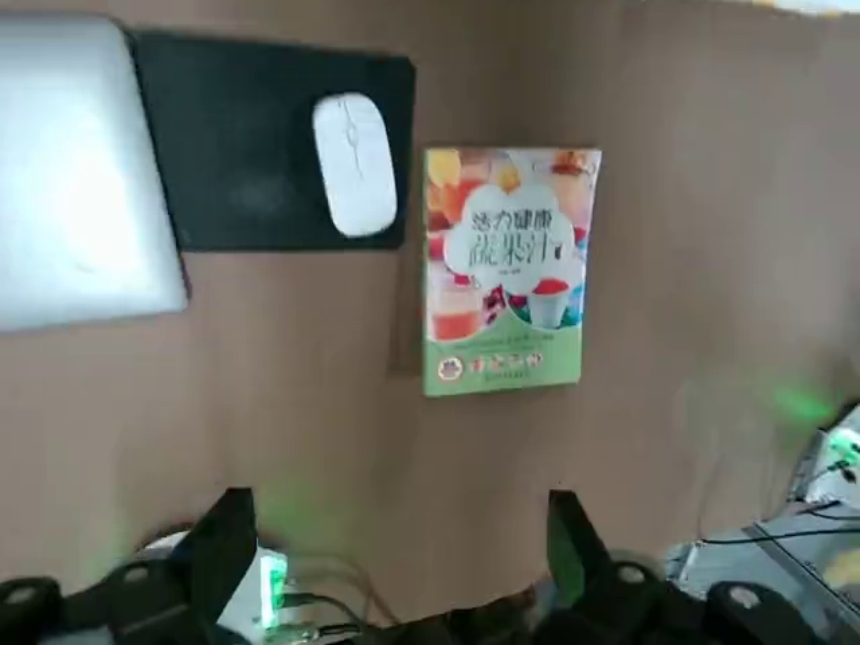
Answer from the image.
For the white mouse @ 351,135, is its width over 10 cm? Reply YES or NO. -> NO.
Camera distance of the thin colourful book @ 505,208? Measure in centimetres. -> About 49.4 cm.
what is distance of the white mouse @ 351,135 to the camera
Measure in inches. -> About 16.2 in.
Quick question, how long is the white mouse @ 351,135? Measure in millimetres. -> About 115 mm.
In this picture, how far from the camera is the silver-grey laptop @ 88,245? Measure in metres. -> About 0.400 m.
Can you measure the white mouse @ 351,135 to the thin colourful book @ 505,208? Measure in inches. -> About 6.4 in.
